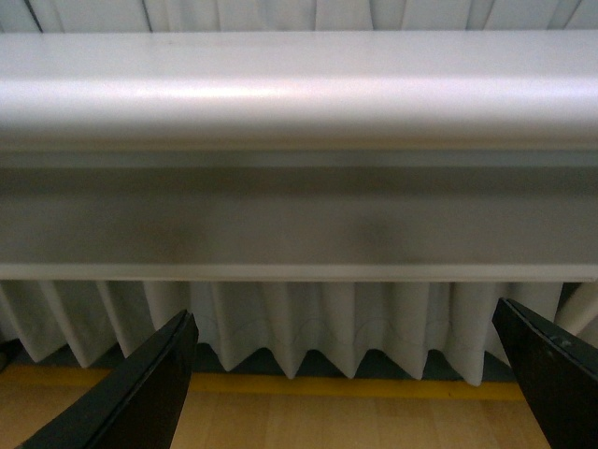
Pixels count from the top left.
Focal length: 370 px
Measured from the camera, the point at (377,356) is 82.8 cm away.
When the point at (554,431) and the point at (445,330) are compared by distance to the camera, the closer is the point at (554,431).
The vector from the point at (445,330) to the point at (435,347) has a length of 4.3 cm.
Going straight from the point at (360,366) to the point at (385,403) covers 9.1 cm.
